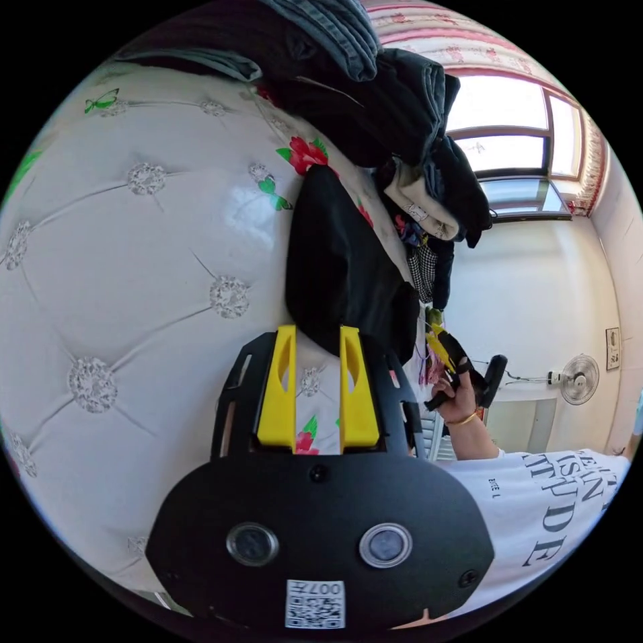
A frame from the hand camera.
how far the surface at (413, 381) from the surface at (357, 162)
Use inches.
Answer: About 34.9 inches
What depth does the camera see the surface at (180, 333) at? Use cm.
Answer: About 13.9 centimetres
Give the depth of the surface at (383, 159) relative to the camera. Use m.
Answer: About 0.462 metres
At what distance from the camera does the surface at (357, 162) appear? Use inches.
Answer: About 18.6 inches
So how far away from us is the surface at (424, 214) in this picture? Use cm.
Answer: About 60.9 centimetres
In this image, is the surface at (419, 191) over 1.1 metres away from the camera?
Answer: No
